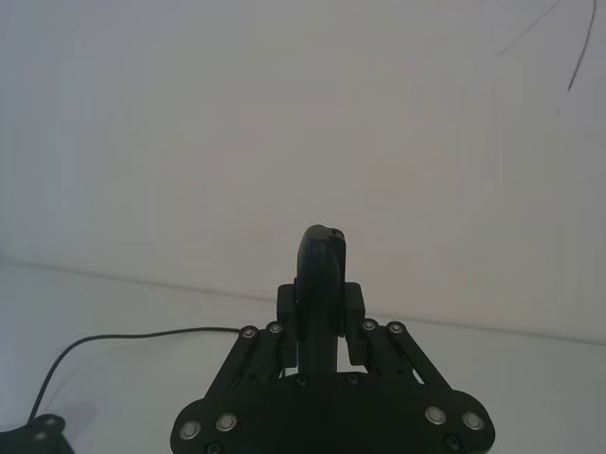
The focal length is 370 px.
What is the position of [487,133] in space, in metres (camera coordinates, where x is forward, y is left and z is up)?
(0.444, -0.219, 0.112)

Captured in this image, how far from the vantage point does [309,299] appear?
15.6 centimetres

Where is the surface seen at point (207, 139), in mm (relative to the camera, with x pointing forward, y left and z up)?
(525, 137, 124)

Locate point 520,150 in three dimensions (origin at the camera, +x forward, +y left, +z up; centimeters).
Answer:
(44.2, -25.8, 9.1)

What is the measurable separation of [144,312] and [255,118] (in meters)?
0.325

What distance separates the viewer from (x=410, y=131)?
461 millimetres

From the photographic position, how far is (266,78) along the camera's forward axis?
18.78 inches

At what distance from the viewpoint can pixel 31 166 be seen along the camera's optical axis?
2.015 ft

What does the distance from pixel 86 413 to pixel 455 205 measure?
1.585ft

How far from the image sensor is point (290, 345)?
15.0 cm

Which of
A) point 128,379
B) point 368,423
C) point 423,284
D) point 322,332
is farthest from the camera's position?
point 423,284

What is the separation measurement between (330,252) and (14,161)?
2.264 ft

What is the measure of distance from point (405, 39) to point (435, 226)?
0.235 m

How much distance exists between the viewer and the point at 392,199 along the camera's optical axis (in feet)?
1.628

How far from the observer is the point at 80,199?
0.617 metres

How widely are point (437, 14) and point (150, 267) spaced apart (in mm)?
564

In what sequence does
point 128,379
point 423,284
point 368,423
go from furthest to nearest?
point 423,284, point 128,379, point 368,423

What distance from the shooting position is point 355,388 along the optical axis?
0.363 feet

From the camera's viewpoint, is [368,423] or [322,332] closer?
[368,423]

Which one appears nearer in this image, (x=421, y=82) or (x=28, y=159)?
(x=421, y=82)

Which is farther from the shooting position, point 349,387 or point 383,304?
point 383,304

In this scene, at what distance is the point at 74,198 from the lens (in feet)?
2.032

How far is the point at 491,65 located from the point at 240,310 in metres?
0.456
